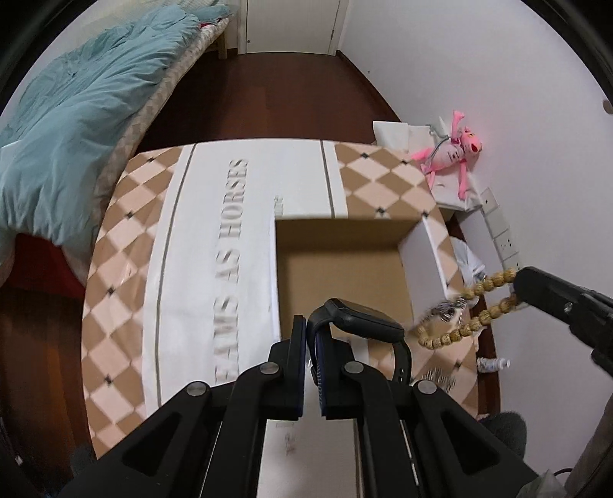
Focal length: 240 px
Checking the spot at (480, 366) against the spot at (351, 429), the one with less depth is the spot at (351, 429).
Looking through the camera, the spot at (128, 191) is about 29.5 cm away.
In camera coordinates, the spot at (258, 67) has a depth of 136.7 cm.
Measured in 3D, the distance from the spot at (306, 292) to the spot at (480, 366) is 83.9 cm.
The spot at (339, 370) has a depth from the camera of 8.1 cm.
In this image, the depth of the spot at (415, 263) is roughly 27.5 cm.
